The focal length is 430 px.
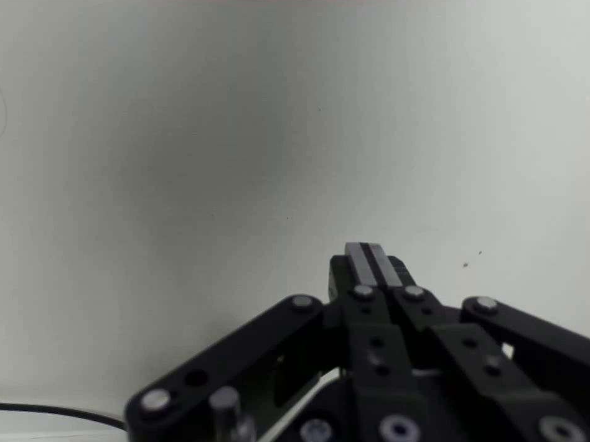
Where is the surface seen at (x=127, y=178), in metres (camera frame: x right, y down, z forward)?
(-0.133, -0.034, 0.335)

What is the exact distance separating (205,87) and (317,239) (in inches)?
6.54

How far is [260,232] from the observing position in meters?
0.38

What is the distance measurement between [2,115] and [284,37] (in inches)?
8.20

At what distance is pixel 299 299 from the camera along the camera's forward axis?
0.397 feet

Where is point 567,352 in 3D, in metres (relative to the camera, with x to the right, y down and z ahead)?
(0.064, 0.031, 0.102)

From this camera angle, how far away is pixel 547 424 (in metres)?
0.07

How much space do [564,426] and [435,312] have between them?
0.05 metres

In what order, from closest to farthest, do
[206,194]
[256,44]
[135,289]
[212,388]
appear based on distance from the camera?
1. [212,388]
2. [256,44]
3. [206,194]
4. [135,289]

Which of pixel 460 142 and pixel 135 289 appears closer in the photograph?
pixel 460 142

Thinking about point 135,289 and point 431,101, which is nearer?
point 431,101

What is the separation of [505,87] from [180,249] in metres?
0.30

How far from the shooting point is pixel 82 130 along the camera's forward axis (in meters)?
0.31

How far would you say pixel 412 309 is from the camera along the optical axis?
0.12 m

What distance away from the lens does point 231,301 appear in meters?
0.42

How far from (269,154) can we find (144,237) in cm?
13.2

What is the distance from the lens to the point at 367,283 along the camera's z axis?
0.13 meters

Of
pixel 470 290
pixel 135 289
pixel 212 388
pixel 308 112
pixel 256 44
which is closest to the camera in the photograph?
pixel 212 388

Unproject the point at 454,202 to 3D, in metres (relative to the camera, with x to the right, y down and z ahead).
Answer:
(0.143, -0.017, 0.389)

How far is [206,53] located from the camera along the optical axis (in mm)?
294

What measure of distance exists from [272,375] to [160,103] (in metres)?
0.26

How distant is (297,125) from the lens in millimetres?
331

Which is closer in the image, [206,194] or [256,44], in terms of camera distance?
[256,44]
